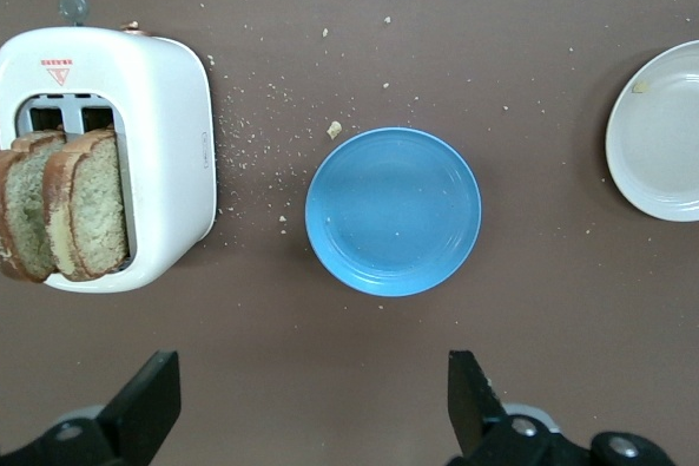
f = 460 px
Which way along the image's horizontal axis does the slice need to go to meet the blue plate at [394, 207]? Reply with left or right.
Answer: Right
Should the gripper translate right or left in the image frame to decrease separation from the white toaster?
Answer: Left
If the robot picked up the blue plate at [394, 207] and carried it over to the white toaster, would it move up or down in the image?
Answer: Up
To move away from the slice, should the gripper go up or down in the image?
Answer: Down
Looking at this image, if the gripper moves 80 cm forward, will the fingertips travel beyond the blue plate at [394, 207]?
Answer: Yes
